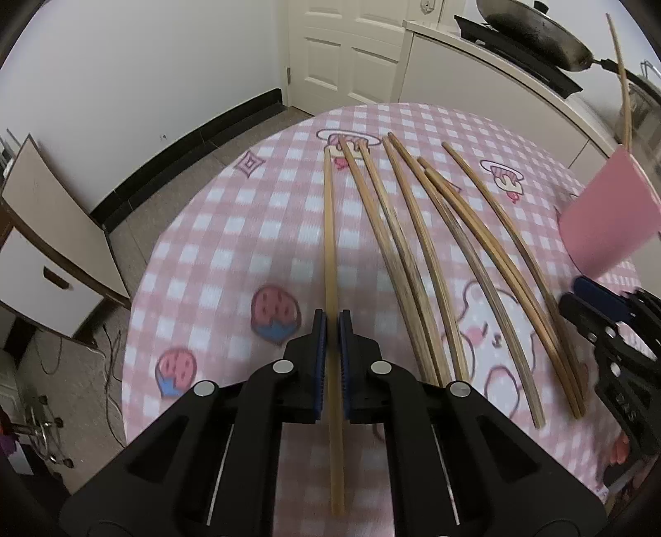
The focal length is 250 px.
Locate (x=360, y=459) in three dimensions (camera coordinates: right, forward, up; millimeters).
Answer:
(13, 93, -98)

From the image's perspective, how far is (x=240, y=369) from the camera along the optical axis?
11.2cm

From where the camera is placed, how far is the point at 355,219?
0.521ft

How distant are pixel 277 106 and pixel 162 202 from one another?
3.057ft

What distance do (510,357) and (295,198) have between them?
0.172 m

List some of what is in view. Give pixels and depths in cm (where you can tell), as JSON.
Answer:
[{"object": "cabinet", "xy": [46, 248]}, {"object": "white door", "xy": [346, 50], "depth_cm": 90.8}, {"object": "pink checked tablecloth", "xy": [231, 231], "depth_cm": 15.0}, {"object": "dark pan", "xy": [533, 33]}]

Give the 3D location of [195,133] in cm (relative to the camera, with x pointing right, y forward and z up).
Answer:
(-75.5, 115.2, 67.3)

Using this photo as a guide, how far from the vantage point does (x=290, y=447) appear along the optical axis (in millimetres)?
95

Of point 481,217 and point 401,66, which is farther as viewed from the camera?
point 401,66

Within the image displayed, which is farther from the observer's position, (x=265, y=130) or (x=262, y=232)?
(x=265, y=130)

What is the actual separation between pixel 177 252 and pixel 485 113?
0.513 meters

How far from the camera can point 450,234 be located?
0.158 meters

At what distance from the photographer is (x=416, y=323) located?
0.128 m

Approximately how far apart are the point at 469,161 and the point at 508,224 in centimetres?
7.1

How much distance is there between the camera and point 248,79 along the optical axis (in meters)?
1.161

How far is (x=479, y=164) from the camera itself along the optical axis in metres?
0.199

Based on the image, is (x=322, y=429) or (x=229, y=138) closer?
(x=322, y=429)

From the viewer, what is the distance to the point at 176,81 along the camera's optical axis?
85.5cm
